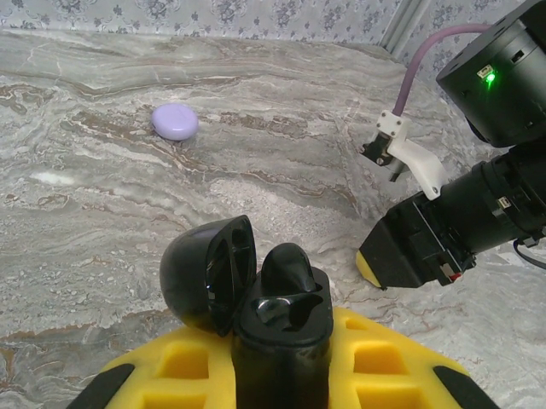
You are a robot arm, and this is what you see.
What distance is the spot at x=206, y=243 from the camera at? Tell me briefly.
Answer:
About 0.07 meters.
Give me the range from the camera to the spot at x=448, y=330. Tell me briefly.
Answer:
It's 0.31 meters away.
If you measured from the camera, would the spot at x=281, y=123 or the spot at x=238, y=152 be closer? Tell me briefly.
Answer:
The spot at x=238, y=152 is nearer the lens.
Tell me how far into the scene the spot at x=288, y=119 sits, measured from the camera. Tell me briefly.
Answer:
The camera is 0.45 meters from the spot at x=288, y=119.
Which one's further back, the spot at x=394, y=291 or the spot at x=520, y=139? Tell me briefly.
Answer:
The spot at x=394, y=291.
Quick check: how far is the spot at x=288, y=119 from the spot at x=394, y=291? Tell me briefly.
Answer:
I'd say 0.26 meters.
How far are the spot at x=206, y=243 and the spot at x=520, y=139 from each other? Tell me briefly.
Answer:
0.21 meters or so.
